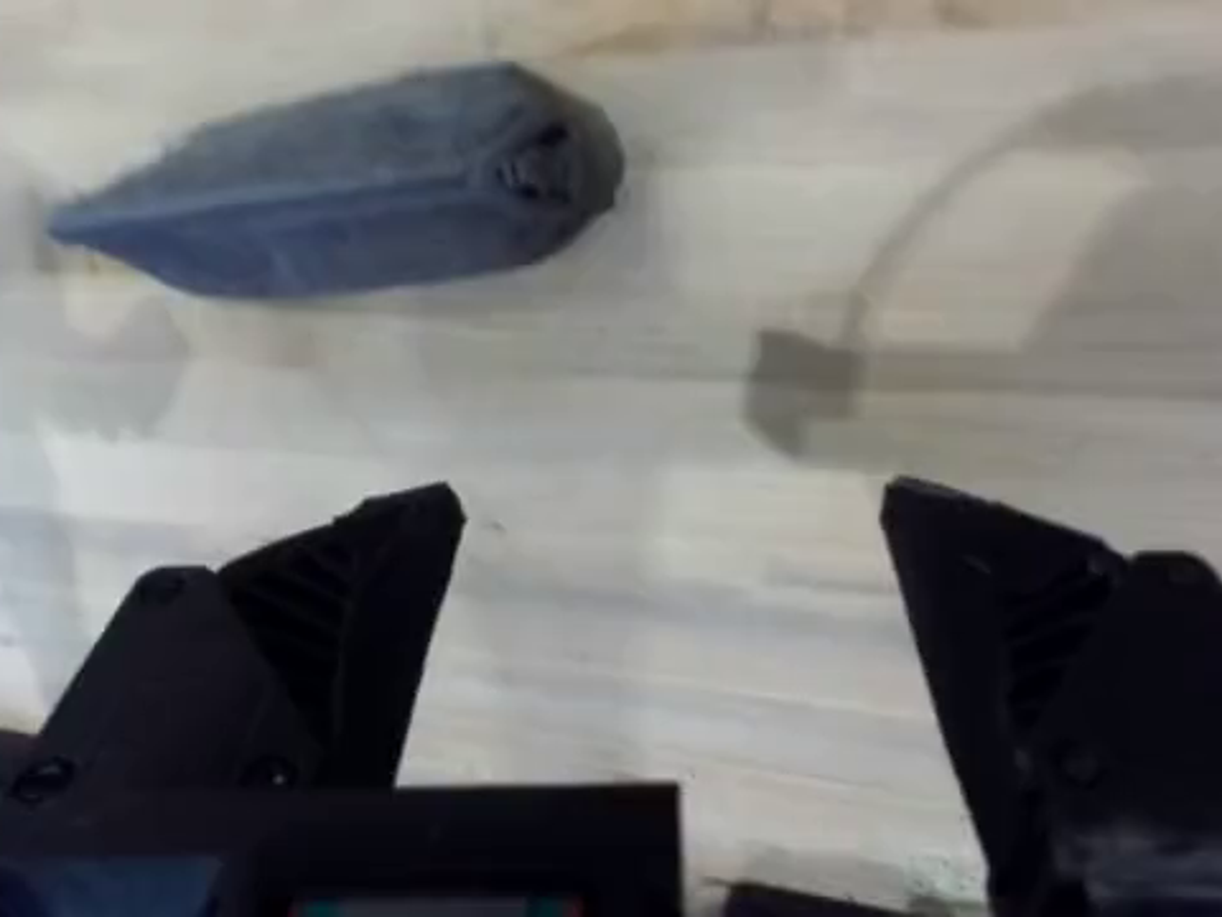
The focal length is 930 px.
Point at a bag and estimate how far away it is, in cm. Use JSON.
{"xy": [350, 177], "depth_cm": 35.1}
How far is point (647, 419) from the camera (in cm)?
41.6
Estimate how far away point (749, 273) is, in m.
0.389
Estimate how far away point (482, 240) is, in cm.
37.9
